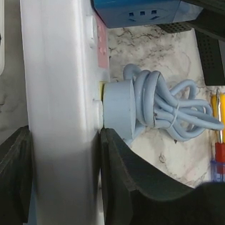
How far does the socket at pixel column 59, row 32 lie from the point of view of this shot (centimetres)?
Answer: 12.2
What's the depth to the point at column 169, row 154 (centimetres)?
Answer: 31.9
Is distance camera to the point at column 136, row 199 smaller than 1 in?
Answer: Nope.
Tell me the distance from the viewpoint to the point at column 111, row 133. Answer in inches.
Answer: 5.2
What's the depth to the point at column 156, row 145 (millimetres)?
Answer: 299
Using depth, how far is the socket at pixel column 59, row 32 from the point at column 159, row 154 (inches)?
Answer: 8.3
